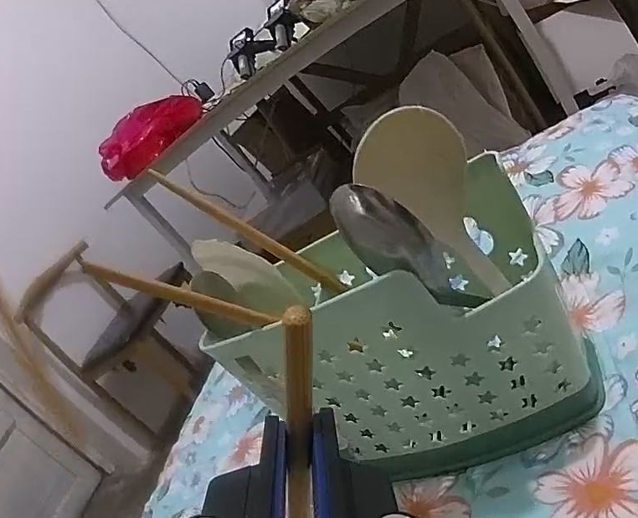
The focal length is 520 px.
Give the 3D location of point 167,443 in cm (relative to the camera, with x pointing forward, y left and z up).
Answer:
(166.1, 52.8, -63.7)

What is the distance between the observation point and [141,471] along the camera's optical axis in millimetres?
1616

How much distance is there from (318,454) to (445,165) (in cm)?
16.7

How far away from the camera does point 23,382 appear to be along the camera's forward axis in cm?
155.9

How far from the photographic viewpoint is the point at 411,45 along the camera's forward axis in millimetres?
1827

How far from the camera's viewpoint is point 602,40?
144.2cm

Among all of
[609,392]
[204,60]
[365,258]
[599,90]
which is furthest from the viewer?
[204,60]

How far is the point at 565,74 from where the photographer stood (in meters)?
1.479

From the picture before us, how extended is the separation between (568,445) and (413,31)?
72.33 inches

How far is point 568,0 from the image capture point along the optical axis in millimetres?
1442

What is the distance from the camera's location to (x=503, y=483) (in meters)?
0.243

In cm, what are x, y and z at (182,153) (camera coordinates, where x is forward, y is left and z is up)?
(126.8, 34.5, 27.3)

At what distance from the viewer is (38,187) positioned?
5.726ft

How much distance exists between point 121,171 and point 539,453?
126.5 centimetres

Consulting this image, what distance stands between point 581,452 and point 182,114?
1.312 m

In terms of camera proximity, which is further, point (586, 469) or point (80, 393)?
point (80, 393)

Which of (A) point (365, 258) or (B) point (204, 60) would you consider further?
(B) point (204, 60)

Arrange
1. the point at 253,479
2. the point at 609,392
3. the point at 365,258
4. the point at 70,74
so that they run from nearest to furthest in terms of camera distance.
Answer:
the point at 253,479 < the point at 365,258 < the point at 609,392 < the point at 70,74

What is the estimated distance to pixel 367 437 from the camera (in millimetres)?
285

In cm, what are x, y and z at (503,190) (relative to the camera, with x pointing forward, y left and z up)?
(23.8, -8.9, 3.4)

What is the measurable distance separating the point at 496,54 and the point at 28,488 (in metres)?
2.193

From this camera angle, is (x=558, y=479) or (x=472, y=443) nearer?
(x=558, y=479)
